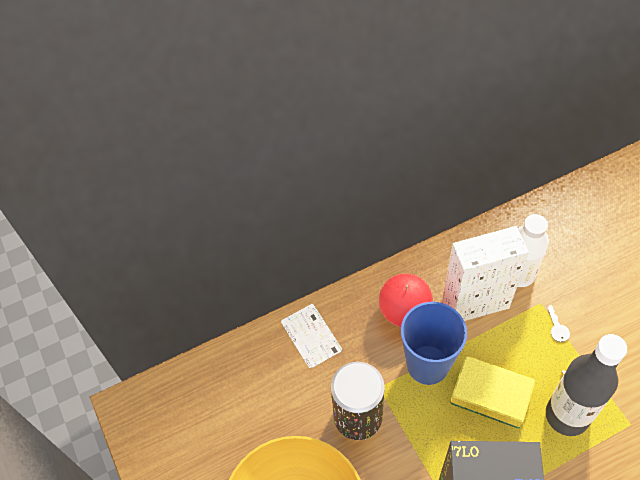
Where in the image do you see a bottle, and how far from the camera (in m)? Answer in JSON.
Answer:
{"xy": [586, 387], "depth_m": 0.967}

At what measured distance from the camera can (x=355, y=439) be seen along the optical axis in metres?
1.100

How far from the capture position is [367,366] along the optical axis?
1029 mm

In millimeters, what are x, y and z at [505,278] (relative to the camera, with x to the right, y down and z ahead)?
(246, 51, 1099)

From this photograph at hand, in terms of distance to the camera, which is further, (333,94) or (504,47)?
(504,47)

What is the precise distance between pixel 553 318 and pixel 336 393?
1.186 feet

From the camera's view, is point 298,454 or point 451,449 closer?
point 451,449

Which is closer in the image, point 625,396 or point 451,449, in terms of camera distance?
point 451,449

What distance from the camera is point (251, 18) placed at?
1121 mm

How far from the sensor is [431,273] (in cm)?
122.7

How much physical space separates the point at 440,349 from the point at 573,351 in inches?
7.30

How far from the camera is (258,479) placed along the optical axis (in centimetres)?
106.8

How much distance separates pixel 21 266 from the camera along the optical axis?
82.92 inches

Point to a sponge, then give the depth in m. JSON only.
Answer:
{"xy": [493, 392], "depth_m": 1.098}

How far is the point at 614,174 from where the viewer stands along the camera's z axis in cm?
130.1

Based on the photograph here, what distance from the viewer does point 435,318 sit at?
110.3cm

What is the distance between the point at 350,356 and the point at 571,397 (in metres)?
0.311

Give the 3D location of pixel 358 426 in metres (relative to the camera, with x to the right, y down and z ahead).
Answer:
(0.049, 0.237, 1.050)

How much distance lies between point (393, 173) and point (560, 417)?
0.687 m
